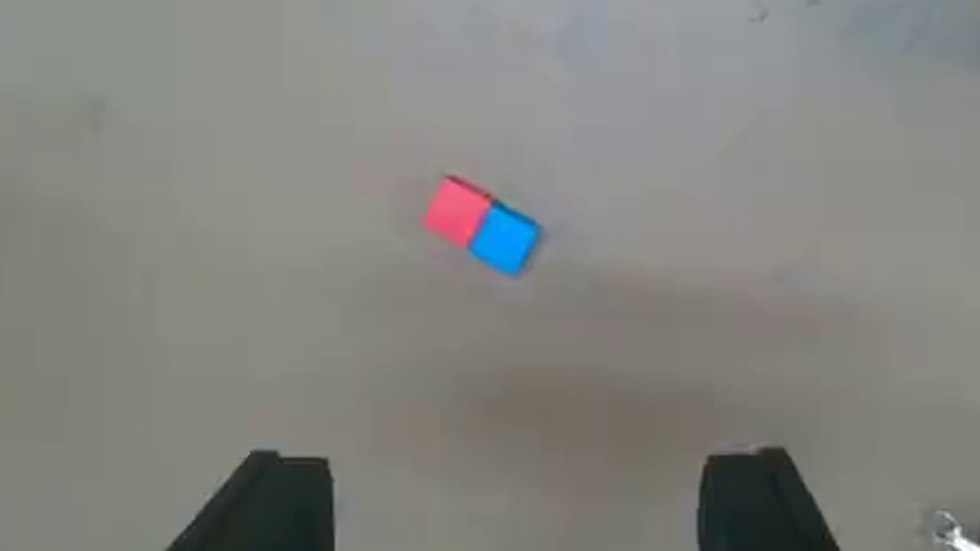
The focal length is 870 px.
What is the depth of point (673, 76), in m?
0.586
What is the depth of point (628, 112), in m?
0.589
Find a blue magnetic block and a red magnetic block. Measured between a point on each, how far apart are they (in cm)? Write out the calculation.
Blue magnetic block: pixel (505, 242), depth ≈ 56.4 cm
Red magnetic block: pixel (460, 208), depth ≈ 56.6 cm
Difference in the image plane ≈ 3.7 cm
Depth difference = 56.6 - 56.4 = 0.2 cm
Straight-line distance = √(difference in the image plane² + depth difference²) = √(3.7² + 0.2²) = 3.7 cm
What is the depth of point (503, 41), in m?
0.586
